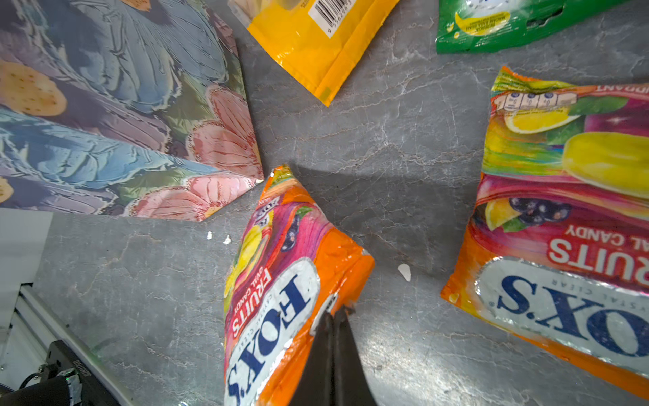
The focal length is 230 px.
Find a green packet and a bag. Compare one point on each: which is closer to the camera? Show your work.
Green packet: at (481, 26), depth ≈ 16.3 cm
Bag: at (551, 275), depth ≈ 11.7 cm
Compare the depths: 11.7 < 16.3
Answer: bag
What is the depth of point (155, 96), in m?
0.169
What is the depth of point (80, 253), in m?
0.392
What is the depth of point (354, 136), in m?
0.211
